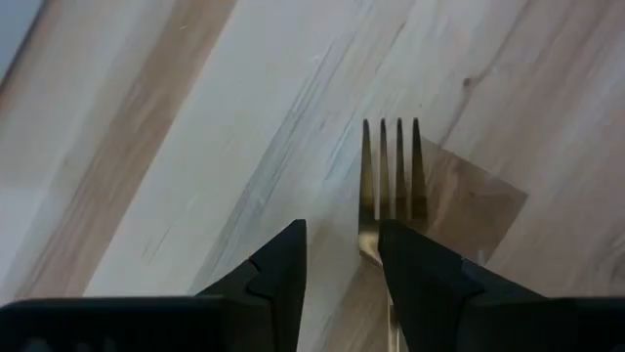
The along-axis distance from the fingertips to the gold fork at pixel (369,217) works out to 0.5 centimeters.
